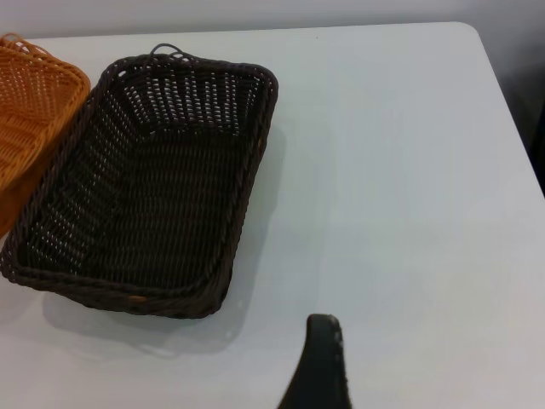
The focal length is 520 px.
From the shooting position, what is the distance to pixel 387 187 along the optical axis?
0.572 metres

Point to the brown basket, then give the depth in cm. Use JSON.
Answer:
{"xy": [34, 102], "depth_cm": 68.9}

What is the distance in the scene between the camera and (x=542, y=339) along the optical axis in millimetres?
471

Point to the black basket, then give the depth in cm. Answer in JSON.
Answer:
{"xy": [153, 179], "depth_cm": 60.0}

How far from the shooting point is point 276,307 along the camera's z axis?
498mm

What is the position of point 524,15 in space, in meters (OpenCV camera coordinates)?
(0.381, -0.287, 0.776)

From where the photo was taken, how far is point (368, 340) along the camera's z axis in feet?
1.560

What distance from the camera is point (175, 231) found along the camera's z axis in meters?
0.556

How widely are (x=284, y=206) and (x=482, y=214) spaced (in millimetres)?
208

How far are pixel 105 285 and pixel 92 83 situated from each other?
1.251 feet

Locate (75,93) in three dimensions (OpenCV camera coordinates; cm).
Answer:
(-22.6, -13.6, 61.3)

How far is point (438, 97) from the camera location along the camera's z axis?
0.652 m

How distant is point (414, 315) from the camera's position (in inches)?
19.18

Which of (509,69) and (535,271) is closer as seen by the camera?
(535,271)

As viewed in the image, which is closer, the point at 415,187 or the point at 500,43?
the point at 415,187

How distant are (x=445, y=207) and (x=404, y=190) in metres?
0.047

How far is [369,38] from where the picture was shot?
0.728 meters

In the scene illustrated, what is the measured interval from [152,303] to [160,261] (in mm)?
114

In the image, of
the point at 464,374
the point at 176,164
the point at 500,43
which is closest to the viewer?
the point at 464,374
